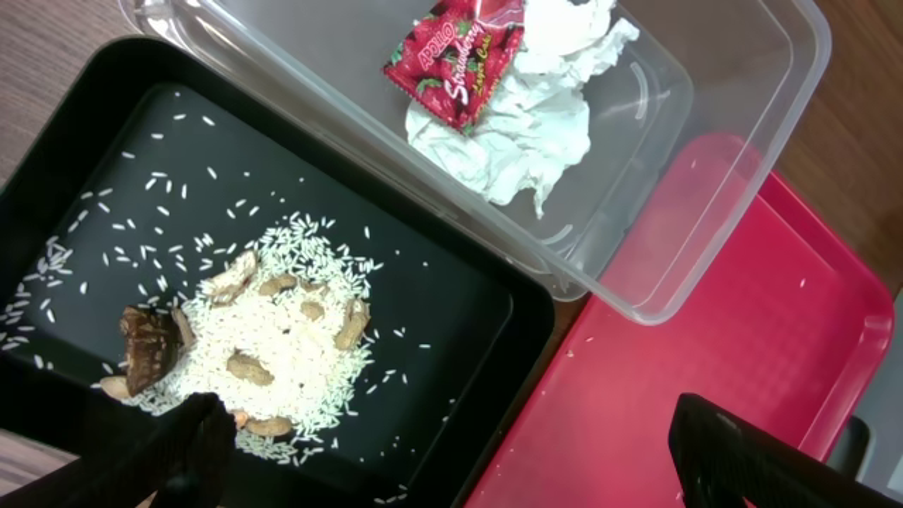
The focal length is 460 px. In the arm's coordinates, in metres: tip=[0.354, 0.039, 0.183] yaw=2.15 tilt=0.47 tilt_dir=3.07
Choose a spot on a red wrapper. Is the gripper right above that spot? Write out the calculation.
Red wrapper: at (455, 59)
Where the gripper would land: (357, 283)
Gap right in the image ≈ 0.050 m
Gap up in the image ≈ 0.127 m
Image right, in the arm's axes = (cos(yaw), sin(yaw)) = (cos(2.15), sin(2.15)) = (-0.547, 0.837)
Image up, in the arm's axes = (-sin(yaw), cos(yaw)) = (-0.837, -0.547)
Move = gap right · image right + gap up · image up = 0.050 · (-0.547, 0.837) + 0.127 · (-0.837, -0.547) = (-0.134, -0.028) m
Target = tip + move = (0.354, 0.039) + (-0.134, -0.028) = (0.220, 0.011) m
Distance to move = √((-0.134)² + (-0.028)²) = 0.137 m
Lined up (within 0.02 m)? 0.137 ≥ 0.02, so no
